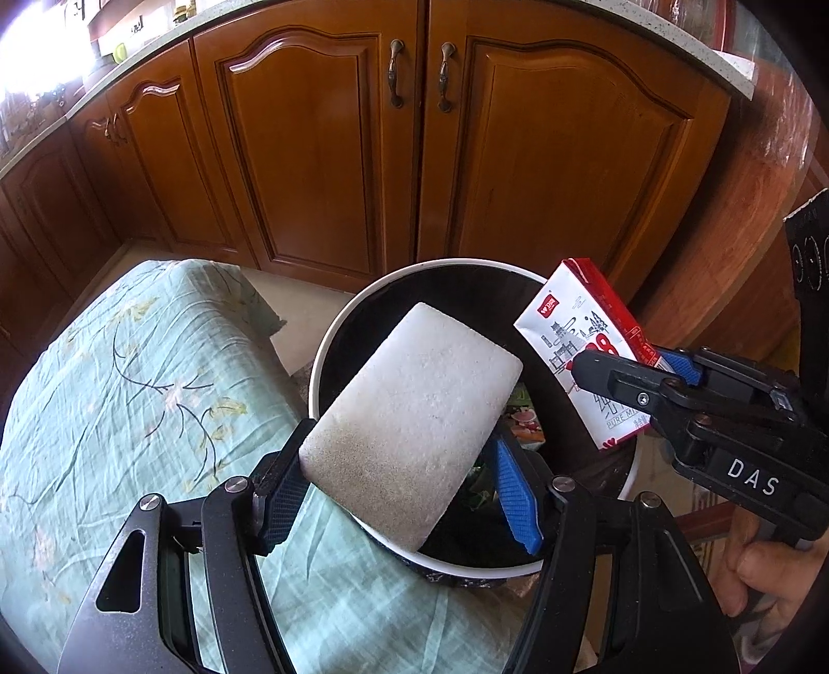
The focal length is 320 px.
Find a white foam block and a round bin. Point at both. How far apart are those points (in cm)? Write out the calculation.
White foam block: pixel (395, 445), depth ≈ 9.4 cm
Round bin: pixel (482, 293), depth ≈ 23.6 cm
Difference across the image ≈ 9.3 cm
Depth difference = 23.6 - 9.4 = 14.2 cm
Total distance = √(difference across the image² + depth difference²) = √(9.3² + 14.2²) = 17.0 cm
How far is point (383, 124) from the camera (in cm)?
41.8
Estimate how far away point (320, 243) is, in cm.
69.5
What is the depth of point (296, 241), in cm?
71.2
